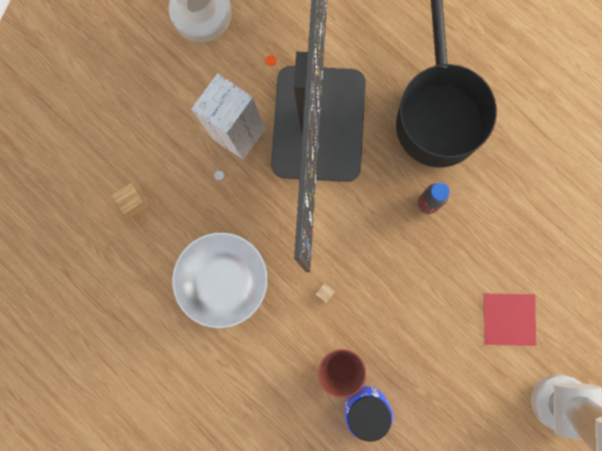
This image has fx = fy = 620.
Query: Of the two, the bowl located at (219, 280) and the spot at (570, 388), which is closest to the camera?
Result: the spot at (570, 388)
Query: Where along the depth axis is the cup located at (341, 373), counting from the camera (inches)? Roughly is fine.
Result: 44 inches
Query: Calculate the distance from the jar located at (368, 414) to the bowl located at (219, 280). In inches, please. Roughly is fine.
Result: 14 inches
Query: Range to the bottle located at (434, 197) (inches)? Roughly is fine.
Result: 41 inches
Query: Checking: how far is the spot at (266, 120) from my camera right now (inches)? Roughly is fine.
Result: 47 inches
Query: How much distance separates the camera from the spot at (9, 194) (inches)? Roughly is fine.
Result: 47 inches
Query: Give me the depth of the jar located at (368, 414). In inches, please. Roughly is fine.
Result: 40 inches
